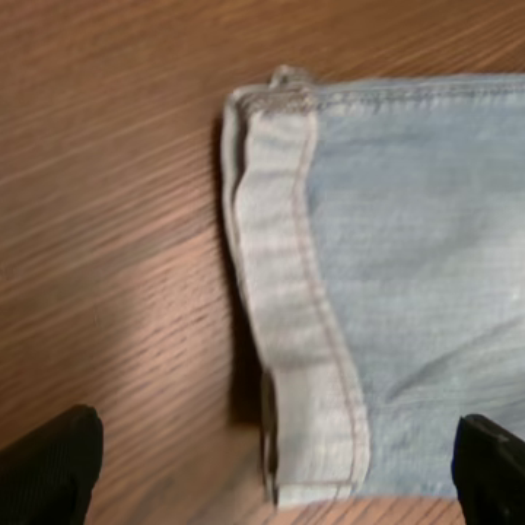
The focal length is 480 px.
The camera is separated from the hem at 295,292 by 215 millimeters.
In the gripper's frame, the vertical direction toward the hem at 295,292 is down.
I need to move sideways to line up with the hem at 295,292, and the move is 7 millimeters right.
